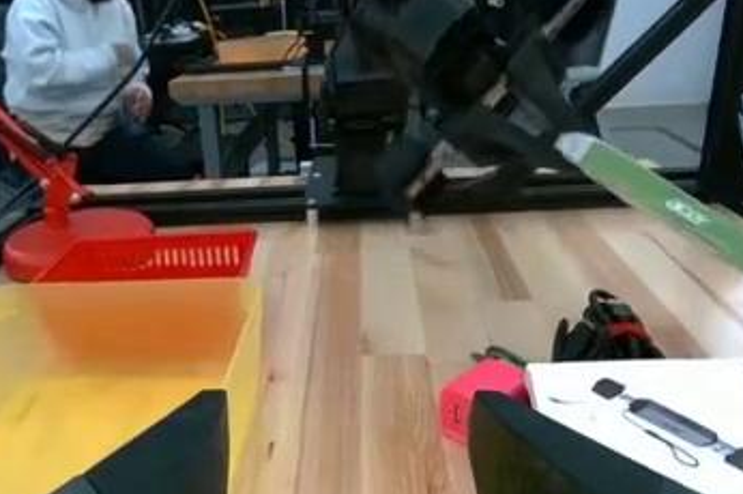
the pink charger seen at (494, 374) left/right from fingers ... right by 9.9cm
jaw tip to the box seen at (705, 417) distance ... 27.5cm
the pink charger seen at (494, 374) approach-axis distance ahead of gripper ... 24.6cm
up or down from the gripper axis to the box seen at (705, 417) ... down
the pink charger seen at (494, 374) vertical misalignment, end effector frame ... down by 11.0cm
